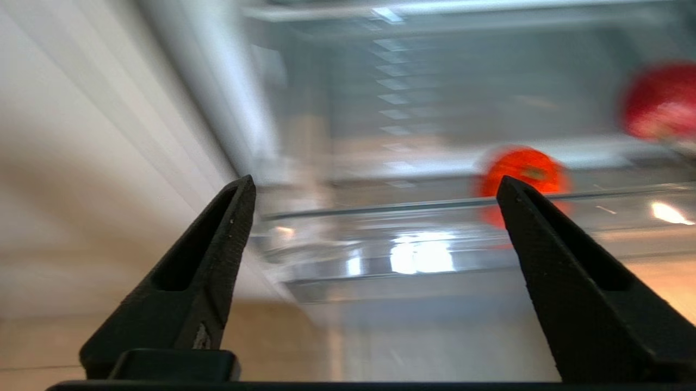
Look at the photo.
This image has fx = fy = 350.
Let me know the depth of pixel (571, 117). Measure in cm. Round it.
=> Approx. 42 cm.
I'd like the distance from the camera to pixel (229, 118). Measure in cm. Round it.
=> Approx. 34 cm.
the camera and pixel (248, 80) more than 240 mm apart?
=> Yes.
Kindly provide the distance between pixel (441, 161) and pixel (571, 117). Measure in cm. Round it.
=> Approx. 16 cm.
